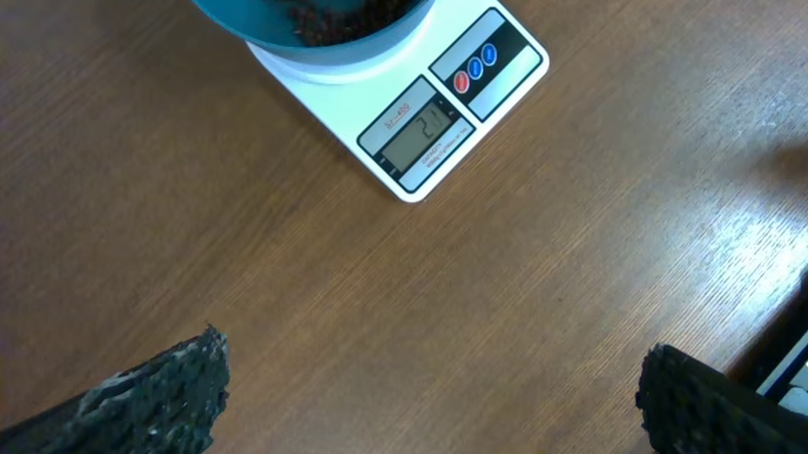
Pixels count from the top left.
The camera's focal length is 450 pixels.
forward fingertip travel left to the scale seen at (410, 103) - 24.6 cm
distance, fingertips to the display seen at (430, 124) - 24.2 cm
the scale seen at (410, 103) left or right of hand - Left
